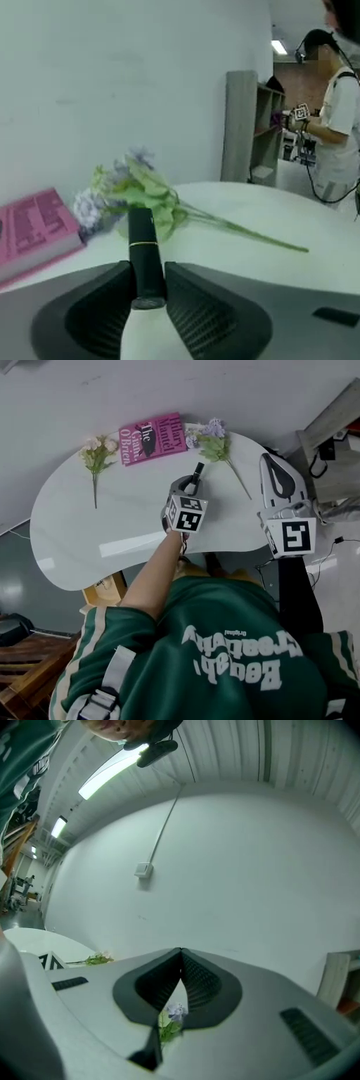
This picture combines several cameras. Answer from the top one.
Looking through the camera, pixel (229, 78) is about 695 millimeters away.
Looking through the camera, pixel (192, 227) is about 245 millimeters away.
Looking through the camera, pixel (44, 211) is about 207 millimeters away.
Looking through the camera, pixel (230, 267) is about 187 millimeters away.
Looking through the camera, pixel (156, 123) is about 468 millimeters away.
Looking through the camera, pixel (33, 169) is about 251 millimeters away.
